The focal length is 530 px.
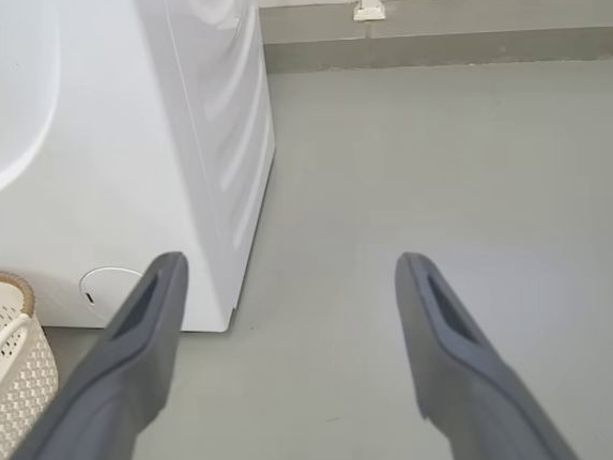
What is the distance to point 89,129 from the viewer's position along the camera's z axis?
1.459ft

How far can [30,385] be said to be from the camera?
0.531m

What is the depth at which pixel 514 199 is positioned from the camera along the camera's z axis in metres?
0.795

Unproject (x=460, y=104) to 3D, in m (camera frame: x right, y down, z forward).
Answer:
(0.297, -0.243, 1.014)

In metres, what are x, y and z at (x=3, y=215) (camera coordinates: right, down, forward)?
(-0.312, -0.014, 0.522)

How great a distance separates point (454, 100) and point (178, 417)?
0.774 meters

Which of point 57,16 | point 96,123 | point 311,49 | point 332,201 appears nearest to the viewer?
point 57,16

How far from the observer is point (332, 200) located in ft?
2.714

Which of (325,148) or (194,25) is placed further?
(325,148)

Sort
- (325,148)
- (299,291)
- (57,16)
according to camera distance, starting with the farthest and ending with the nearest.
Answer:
(325,148) > (299,291) > (57,16)

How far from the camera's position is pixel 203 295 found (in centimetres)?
58.1

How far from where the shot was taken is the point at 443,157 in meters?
0.887

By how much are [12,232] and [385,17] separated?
985mm

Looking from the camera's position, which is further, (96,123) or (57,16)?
(96,123)

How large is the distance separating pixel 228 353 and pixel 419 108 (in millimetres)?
626

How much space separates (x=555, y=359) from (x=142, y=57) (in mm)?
515

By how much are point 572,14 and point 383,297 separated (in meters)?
0.857

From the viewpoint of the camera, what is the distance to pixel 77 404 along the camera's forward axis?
0.223 ft

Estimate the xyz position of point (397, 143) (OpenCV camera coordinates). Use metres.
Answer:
(0.161, -0.153, 0.936)

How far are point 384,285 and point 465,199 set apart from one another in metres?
0.216

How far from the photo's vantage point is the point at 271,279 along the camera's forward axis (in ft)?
2.336

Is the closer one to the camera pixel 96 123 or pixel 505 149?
pixel 96 123

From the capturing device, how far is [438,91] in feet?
3.487
